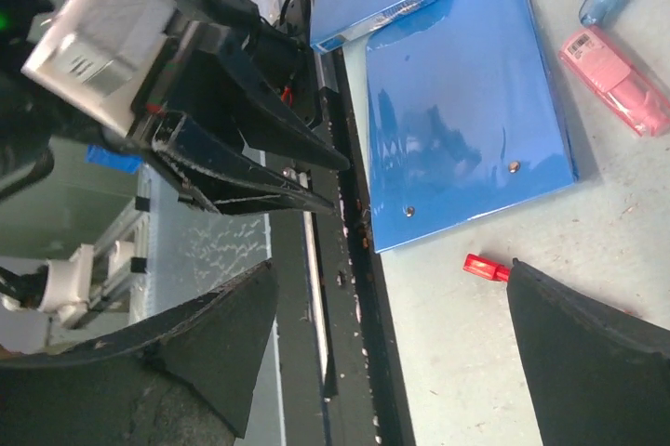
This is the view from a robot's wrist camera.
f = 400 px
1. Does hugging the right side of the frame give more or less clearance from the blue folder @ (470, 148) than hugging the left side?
less
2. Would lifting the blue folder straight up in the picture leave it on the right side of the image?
yes
